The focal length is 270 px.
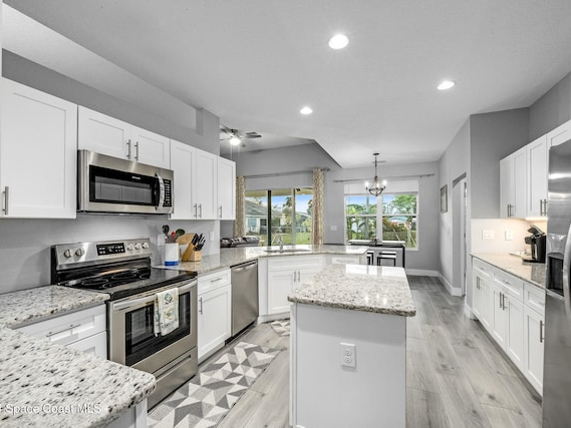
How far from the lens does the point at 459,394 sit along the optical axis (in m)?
2.06

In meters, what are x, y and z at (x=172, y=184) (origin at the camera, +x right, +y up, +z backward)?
(-1.07, 0.28, -2.55)

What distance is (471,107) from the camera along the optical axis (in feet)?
11.0

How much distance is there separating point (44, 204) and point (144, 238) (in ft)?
3.13

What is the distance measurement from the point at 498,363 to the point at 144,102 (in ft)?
15.9

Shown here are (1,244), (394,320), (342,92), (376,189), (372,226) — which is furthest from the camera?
(372,226)

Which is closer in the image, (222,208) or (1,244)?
(1,244)

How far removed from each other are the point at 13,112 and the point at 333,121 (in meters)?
3.32

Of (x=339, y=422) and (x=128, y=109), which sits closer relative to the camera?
(x=339, y=422)

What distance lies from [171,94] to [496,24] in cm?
294

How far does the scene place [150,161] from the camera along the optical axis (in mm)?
2432

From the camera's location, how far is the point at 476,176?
3.58 m

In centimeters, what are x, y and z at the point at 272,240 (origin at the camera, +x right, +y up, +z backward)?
(-34, -68, -711)

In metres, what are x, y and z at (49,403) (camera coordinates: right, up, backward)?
(-0.53, -0.43, -0.61)

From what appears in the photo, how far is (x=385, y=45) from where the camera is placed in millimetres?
2137

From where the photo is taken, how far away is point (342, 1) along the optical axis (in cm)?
170

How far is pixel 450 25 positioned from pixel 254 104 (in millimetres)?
2058

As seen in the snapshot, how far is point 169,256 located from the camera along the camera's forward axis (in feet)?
8.75

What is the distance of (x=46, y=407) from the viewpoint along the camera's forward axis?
60cm

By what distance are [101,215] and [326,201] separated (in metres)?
5.34

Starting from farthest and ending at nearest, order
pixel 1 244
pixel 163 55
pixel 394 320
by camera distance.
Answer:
pixel 163 55 → pixel 1 244 → pixel 394 320

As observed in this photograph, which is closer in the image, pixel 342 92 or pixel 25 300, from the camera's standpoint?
pixel 25 300

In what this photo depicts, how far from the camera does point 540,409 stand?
74.2 inches
